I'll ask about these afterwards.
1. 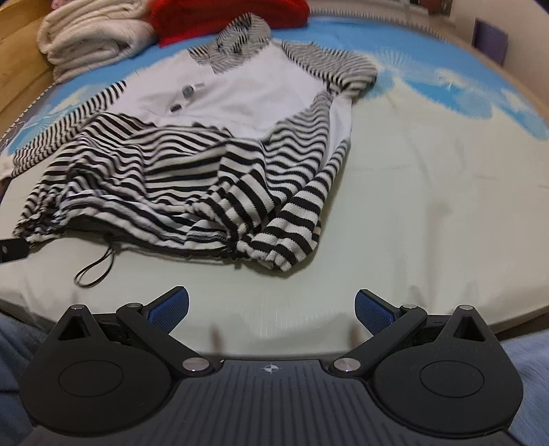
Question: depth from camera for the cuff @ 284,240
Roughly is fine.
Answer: Approximately 216mm

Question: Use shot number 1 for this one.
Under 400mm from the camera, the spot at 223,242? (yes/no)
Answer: Yes

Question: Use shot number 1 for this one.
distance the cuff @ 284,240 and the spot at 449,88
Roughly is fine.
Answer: Approximately 619mm

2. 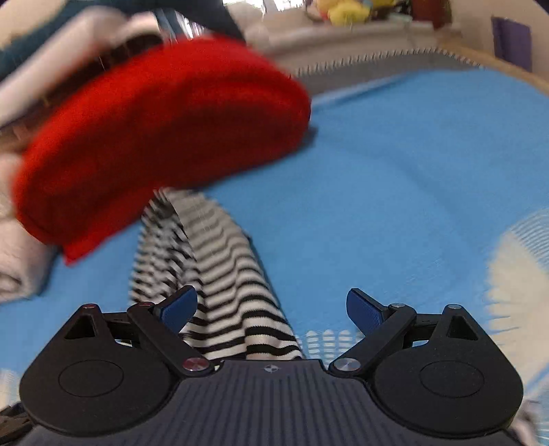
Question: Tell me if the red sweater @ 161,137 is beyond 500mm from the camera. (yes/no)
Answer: No

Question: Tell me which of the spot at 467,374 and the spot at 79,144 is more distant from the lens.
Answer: The spot at 79,144

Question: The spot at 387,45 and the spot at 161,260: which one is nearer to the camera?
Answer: The spot at 161,260

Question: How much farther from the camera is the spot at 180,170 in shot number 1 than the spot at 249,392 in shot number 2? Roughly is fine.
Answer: 244mm

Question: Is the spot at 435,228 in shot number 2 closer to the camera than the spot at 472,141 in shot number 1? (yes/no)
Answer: Yes

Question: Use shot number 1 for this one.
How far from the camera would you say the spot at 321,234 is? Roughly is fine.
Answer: Approximately 250mm

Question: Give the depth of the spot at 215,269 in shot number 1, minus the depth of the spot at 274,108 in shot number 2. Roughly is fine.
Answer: -118mm

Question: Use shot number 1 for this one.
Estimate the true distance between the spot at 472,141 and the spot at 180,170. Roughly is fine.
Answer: Approximately 481mm

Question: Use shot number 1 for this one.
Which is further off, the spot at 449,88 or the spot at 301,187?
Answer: The spot at 449,88

